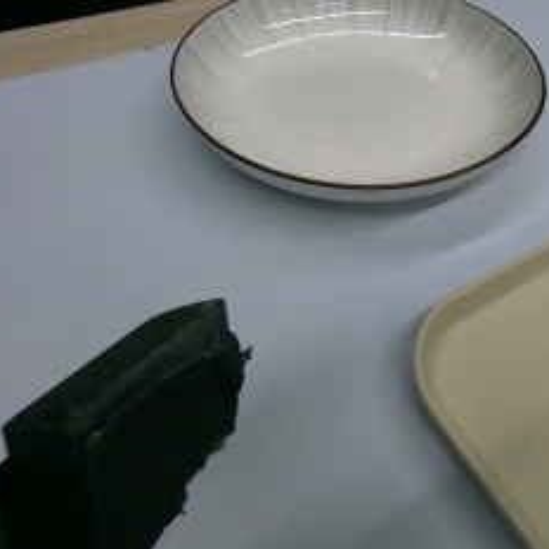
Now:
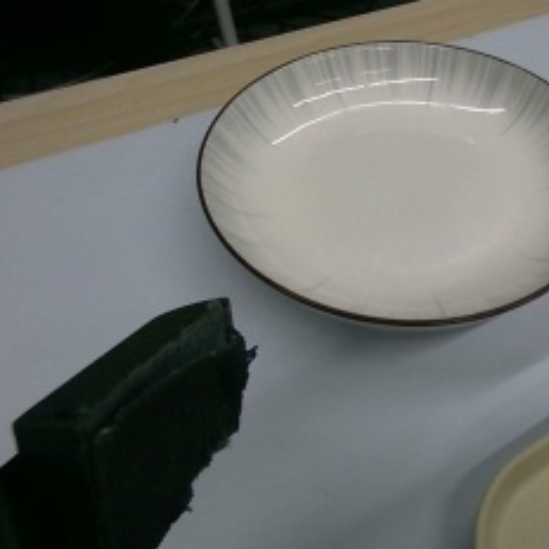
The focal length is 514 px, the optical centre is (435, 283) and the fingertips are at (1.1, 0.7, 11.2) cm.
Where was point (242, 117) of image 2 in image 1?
[211, 35]
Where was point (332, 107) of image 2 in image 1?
[294, 34]
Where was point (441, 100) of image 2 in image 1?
[395, 30]
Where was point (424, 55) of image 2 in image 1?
out of view
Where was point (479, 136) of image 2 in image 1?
[430, 61]
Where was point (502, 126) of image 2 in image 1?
[452, 53]
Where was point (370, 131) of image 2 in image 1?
[330, 56]
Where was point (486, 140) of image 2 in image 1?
[436, 65]
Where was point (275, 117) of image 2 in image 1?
[241, 38]
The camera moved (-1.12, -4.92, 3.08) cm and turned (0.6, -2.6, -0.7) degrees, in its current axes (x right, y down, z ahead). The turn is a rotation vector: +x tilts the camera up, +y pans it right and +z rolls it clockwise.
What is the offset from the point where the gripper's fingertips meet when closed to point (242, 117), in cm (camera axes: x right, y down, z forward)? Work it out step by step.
Match in image 1: (211, 35)
Lens distortion: small
Corrected for the turn = (211, 35) rotated by (-0.6, 2.6, 0.7) degrees = (242, 44)
Shift in y = 44 - 117 = -73 px
Pixels from centre = 44 - 283 = -239 px
Depth = (focal length · move down - pixels from centre · move ahead) / shift = (514 · (-4.92) - (-239) · 3.08) / (-73) = (-2528.88 - (-736.12)) / (-73) = -1792.76 / (-73) = 24.6 cm
Right of the camera = (x - centre x) · depth / focal length = (242 - 435) · 24.6 / 514 = -9.2 cm
Down from the camera = (y - centre y) · depth / focal length = (117 - 283) · 24.6 / 514 = -7.9 cm
From the fingertips = (right, down, depth) - fingertips = (-9.2, -7.9, 24.6) - (1.1, 0.7, 11.2) = (-10.3, -8.6, 13.4) cm
Is that point where the fingertips would close? no
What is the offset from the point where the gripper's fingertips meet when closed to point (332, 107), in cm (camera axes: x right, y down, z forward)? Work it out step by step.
Match in image 1: (294, 34)
Lens distortion: small
Corrected for the turn = (294, 34) rotated by (-0.6, 2.6, 0.7) degrees = (322, 42)
Shift in y = 42 - 107 = -65 px
Pixels from centre = 42 - 283 = -241 px
Depth = (focal length · move down - pixels from centre · move ahead) / shift = (514 · (-4.92) - (-241) · 3.08) / (-65) = (-2528.88 - (-742.28)) / (-65) = -1786.6 / (-65) = 27.5 cm
Right of the camera = (x - centre x) · depth / focal length = (332 - 435) · 27.5 / 514 = -5.5 cm
Down from the camera = (y - centre y) · depth / focal length = (107 - 283) · 27.5 / 514 = -9.4 cm
From the fingertips = (right, down, depth) - fingertips = (-5.5, -9.4, 27.5) - (1.1, 0.7, 11.2) = (-6.6, -10.1, 16.3) cm
Is that point where the fingertips would close? no
